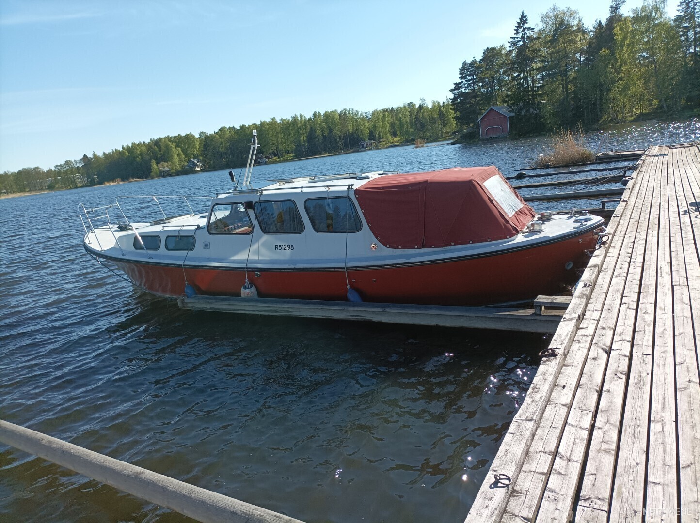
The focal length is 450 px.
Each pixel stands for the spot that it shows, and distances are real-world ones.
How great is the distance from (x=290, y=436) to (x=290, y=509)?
132 centimetres

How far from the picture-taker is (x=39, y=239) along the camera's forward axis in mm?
25781

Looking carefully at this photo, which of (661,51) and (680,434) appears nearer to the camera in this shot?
(680,434)

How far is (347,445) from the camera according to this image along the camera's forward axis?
242 inches

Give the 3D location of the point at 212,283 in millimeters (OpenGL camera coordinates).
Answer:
(-3277, -513, -10750)

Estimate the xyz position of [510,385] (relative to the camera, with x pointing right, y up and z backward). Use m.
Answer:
(2.46, -1.90, -6.93)

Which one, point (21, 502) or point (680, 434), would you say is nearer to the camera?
point (680, 434)

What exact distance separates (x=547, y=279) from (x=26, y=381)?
1043 centimetres

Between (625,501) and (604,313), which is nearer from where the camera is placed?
(625,501)

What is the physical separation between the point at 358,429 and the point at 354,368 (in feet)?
5.58

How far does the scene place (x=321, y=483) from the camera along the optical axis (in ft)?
18.2

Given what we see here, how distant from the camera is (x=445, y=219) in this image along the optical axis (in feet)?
27.8

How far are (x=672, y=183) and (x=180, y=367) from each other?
545 inches

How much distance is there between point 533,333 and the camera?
834 cm

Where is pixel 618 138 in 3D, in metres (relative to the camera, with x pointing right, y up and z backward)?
(24.63, 11.28, -41.53)

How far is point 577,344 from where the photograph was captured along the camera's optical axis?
5016 millimetres

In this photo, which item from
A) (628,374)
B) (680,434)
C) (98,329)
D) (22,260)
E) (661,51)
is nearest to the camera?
(680,434)

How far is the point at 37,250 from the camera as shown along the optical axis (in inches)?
881

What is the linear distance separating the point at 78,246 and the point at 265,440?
20.3m

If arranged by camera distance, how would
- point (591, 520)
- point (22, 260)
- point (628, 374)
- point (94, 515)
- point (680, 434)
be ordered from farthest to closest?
point (22, 260) > point (94, 515) > point (628, 374) > point (680, 434) > point (591, 520)

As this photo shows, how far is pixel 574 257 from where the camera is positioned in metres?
8.29

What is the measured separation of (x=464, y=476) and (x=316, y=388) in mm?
2997

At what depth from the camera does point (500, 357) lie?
25.3 ft
